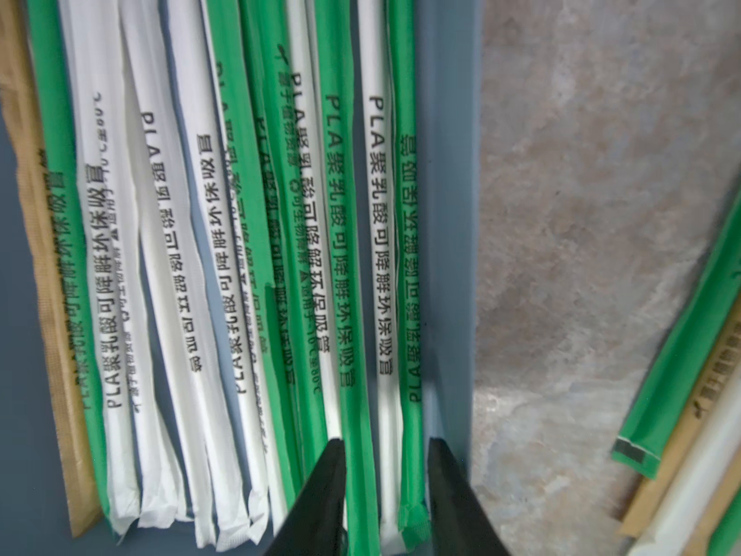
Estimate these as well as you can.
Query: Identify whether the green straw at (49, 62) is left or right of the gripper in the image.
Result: left
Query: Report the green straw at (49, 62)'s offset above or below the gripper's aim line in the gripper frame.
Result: 10.1 centimetres up
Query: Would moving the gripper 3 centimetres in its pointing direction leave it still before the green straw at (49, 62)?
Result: yes
